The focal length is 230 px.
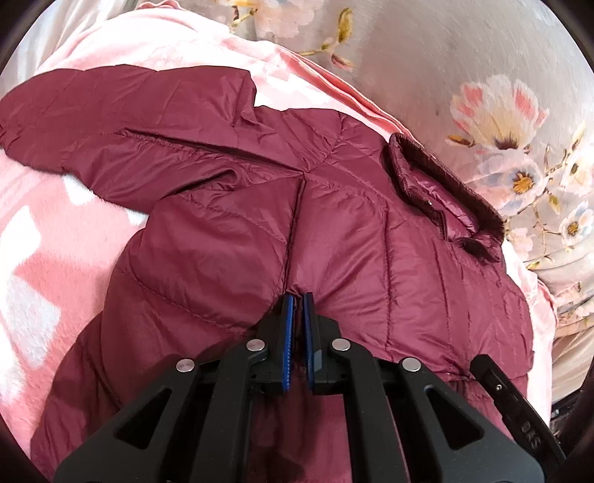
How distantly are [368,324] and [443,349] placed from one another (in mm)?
87

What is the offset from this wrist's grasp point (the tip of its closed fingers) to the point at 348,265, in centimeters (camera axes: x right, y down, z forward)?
(3.2, -1.9, 0.9)

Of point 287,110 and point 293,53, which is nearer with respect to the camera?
point 287,110

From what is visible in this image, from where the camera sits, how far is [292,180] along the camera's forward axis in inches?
6.50

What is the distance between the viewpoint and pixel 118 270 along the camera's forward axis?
0.084 m

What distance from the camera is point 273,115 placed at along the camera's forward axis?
22.1 cm

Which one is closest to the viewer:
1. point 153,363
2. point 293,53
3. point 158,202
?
point 153,363

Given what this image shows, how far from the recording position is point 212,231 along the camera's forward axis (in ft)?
0.369

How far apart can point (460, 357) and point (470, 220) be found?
0.227 metres

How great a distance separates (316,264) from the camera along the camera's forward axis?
129 mm

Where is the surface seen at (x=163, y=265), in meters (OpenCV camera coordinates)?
(-0.061, 0.012, 0.092)

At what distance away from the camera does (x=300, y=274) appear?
121mm

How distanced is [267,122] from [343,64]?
0.841 feet

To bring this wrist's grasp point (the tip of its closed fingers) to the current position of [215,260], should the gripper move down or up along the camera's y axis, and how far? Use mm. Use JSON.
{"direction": "up", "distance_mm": 25}

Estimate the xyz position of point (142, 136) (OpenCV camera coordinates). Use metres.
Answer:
(-0.110, -0.074, 0.123)

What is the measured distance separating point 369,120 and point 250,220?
355mm

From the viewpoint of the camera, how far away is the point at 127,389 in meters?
0.059

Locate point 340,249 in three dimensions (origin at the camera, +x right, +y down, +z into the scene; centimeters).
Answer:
(2.8, 0.6, 14.4)

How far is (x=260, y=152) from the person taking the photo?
0.160m

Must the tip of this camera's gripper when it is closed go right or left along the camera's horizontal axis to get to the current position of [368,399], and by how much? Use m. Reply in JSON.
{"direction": "right", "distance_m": 0.020}

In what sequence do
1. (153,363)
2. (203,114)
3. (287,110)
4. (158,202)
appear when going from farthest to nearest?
(287,110), (203,114), (158,202), (153,363)

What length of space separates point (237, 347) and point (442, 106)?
441 mm

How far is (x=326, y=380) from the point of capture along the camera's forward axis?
6.3cm

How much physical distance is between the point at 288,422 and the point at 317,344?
0.041m

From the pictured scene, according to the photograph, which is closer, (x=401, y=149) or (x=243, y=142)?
(x=243, y=142)

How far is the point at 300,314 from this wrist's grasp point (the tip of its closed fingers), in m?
0.021

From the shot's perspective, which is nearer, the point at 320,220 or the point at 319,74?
the point at 320,220
